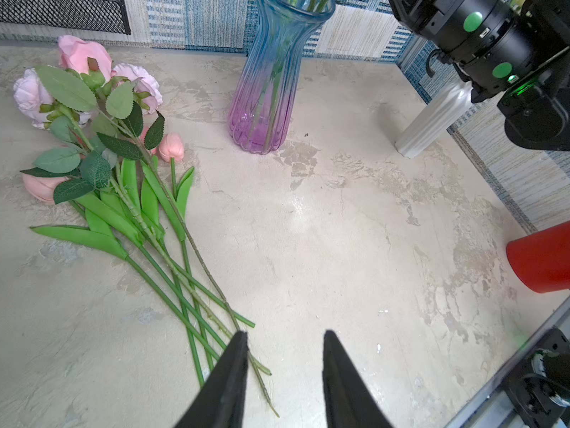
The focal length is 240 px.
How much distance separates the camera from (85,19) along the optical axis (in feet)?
1.078

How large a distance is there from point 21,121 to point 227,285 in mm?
352

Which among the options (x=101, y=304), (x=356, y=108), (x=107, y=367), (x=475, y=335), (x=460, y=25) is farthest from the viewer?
(x=356, y=108)

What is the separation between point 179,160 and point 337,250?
0.282 m

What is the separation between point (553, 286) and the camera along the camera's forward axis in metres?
0.453

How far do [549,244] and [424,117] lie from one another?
1.043ft

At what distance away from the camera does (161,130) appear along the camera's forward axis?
317 millimetres

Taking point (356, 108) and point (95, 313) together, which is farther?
point (356, 108)

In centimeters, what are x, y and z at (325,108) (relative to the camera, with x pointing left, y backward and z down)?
(-9.2, -54.3, -22.6)

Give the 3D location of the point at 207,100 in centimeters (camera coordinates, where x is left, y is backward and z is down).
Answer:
(14.5, -44.8, -20.1)

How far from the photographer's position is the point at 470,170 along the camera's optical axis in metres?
0.611

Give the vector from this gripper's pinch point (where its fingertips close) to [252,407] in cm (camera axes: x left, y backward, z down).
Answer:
(1.0, 2.8, 0.3)

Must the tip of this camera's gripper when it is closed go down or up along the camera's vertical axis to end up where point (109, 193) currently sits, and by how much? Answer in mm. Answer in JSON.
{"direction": "up", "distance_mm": 72}

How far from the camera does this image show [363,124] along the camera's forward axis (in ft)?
1.839

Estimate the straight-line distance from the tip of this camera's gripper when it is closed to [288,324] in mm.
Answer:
235

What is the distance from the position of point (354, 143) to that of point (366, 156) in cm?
3.7

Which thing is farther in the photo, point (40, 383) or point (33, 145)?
point (33, 145)

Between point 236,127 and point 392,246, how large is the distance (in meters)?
0.329

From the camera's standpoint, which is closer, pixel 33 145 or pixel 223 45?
pixel 33 145

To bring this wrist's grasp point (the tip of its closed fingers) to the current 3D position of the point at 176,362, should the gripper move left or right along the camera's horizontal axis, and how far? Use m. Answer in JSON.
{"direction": "left", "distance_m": 0.118}

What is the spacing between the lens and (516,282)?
47.6 centimetres

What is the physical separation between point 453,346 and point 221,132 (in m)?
0.499

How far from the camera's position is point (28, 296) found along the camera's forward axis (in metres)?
0.253

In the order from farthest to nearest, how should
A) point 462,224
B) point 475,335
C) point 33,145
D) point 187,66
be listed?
point 462,224 > point 187,66 > point 475,335 > point 33,145

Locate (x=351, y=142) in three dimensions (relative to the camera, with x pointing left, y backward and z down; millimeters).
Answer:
(-144, -518, -148)

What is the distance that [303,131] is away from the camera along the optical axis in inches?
19.23

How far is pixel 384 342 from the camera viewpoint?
34.3cm
